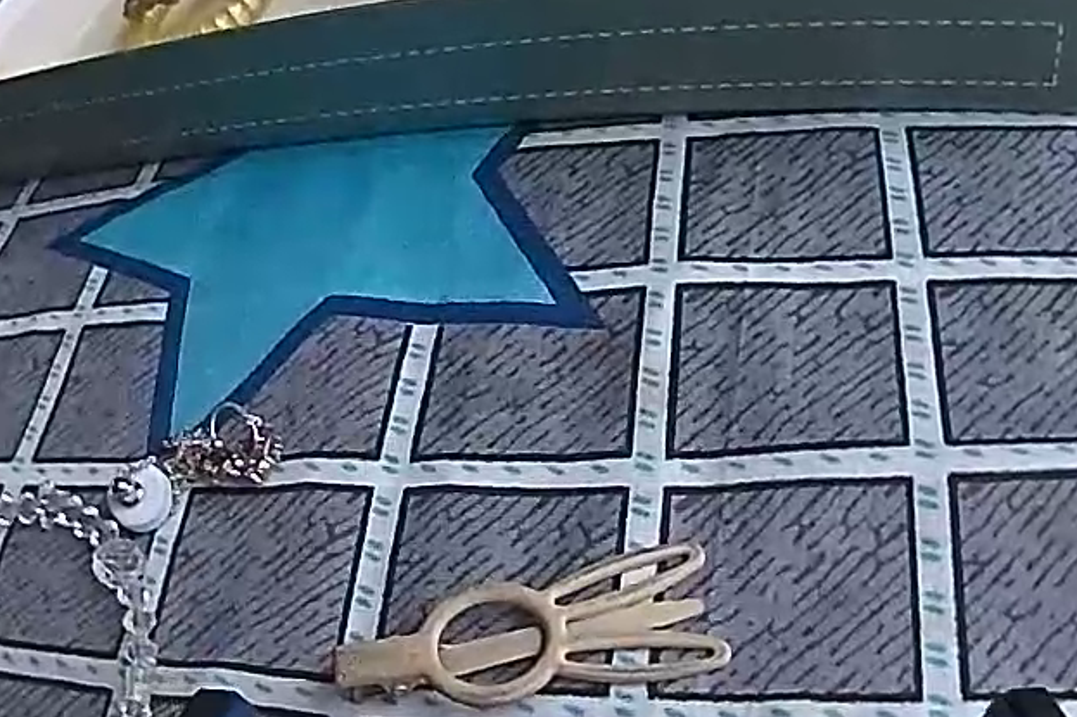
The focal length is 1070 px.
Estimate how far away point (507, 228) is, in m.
0.203
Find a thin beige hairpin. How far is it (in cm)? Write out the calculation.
Location: (611, 607)
Endpoints: (336, 681), (704, 605)
Size in pixels = √((704 − 336)² + (681 − 605)²) = 376 px
True size ≈ 5.5 cm
Distance from the camera = focal length × true size / size in pixels = 1070 × 5.5 / 376 = 15.7 cm
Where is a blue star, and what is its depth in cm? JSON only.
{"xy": [275, 241], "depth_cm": 21.5}
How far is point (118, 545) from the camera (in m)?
0.179
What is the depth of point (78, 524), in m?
0.183
